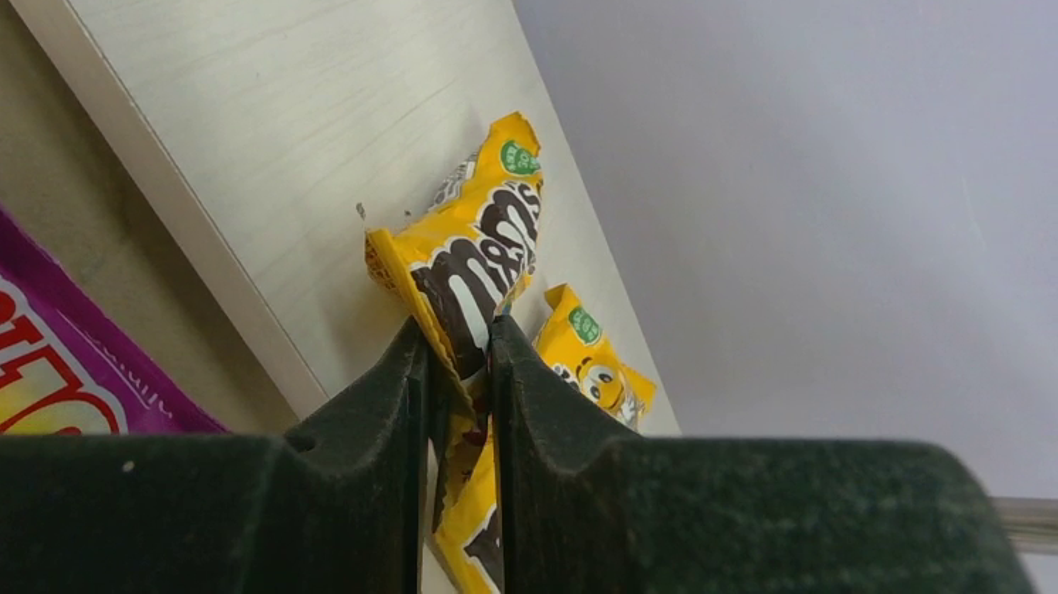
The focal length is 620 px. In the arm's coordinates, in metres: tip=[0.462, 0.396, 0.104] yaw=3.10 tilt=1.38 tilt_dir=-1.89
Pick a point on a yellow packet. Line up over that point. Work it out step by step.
Yellow packet: pixel (454, 264)
Going straight down, the gripper lands at: (227, 365)
Error right in the image ≈ -0.020 m, after correcting for the viewing angle (in raw pixels, the point is right of the landing spot)
Error up in the image ≈ 0.007 m
Image right, in the arm's axes = (cos(yaw), sin(yaw)) = (cos(3.10), sin(3.10)) = (-0.999, 0.042)
Image up, in the arm's axes = (-sin(yaw), cos(yaw)) = (-0.042, -0.999)
Move = error right × image right + error up × image up = -0.020 × (-0.999, 0.042) + 0.007 × (-0.042, -0.999) = (0.020, -0.008) m
Goal = tip + move = (0.462, 0.396) + (0.020, -0.008) = (0.482, 0.388) m
Length of the move = √(0.020² + (-0.008)²) = 0.022 m
Lined up to begin with (within 0.02 m)? 0.022 ≥ 0.02, so no
